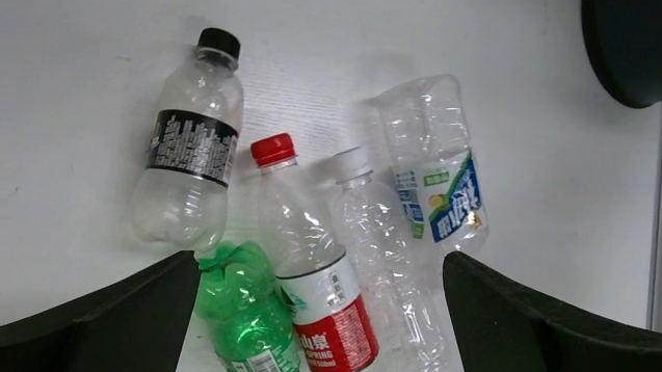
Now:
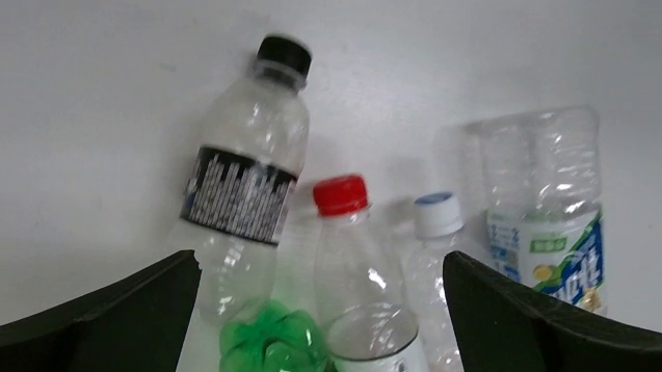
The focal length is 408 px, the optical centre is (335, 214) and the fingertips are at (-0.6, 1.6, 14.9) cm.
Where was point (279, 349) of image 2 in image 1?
[235, 267]
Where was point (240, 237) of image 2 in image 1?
[197, 175]
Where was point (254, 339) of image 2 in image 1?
[215, 265]
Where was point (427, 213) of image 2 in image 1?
[342, 160]
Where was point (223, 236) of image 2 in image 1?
[184, 175]
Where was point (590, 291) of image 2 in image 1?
[473, 212]
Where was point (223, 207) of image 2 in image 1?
[183, 153]
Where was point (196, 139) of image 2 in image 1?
[150, 114]
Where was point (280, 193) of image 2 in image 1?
[226, 144]
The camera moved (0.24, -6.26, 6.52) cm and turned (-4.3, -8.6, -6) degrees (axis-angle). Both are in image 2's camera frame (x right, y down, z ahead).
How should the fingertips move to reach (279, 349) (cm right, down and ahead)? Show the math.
Same point in image 1: (235, 267)
Lens distortion: small
With the camera's turn undone = (235, 267) rotated by (4.3, 8.6, 6) degrees = (295, 228)
Parallax in y = 228 - 349 = -121 px
Pixels from centre = 228 - 214 = 14 px
Depth = (focal length * move down - pixels from centre * move ahead) / parallax = (408 * (-6.26) - 14 * 6.52) / (-121) = (-2554.08 - 91.28) / (-121) = -2645.36 / (-121) = 21.9 cm
Right of the camera = (x - centre x) * depth / focal length = (279 - 335) * 21.9 / 408 = -3.0 cm
Down from the camera = (y - centre y) * depth / focal length = (349 - 214) * 21.9 / 408 = 7.2 cm
From the fingertips = (right, down, depth) - fingertips = (-3.0, 7.2, 21.9) - (-0.6, 1.6, 14.9) = (-2.4, 5.6, 7.0) cm
If I closed now, would that point be between the fingertips? no
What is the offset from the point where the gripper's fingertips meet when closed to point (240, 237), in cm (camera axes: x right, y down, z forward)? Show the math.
Same point in image 1: (197, 175)
Lens distortion: small
With the camera's turn undone = (197, 175) rotated by (4.3, 8.6, 6) degrees = (267, 135)
Parallax in y = 135 - 237 = -102 px
Pixels from centre = 135 - 214 = -79 px
Depth = (focal length * move down - pixels from centre * move ahead) / parallax = (408 * (-6.26) - (-79) * 6.52) / (-102) = (-2554.08 - (-515.08)) / (-102) = -2039 / (-102) = 20.0 cm
Right of the camera = (x - centre x) * depth / focal length = (240 - 335) * 20.0 / 408 = -4.7 cm
Down from the camera = (y - centre y) * depth / focal length = (237 - 214) * 20.0 / 408 = 1.1 cm
From the fingertips = (right, down, depth) - fingertips = (-4.7, 1.1, 20.0) - (-0.6, 1.6, 14.9) = (-4.1, -0.5, 5.1) cm
If I closed now, would that point be between the fingertips? no
